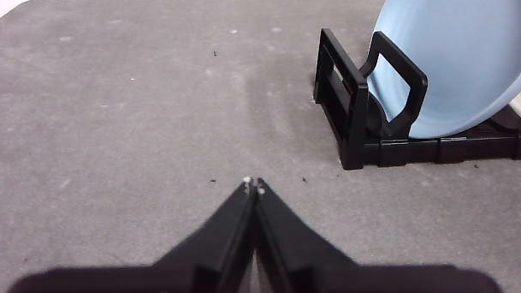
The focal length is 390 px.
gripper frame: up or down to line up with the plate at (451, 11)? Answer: up
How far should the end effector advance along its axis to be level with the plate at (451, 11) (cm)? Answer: 24.5
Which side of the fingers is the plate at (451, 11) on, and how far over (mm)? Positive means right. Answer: +177
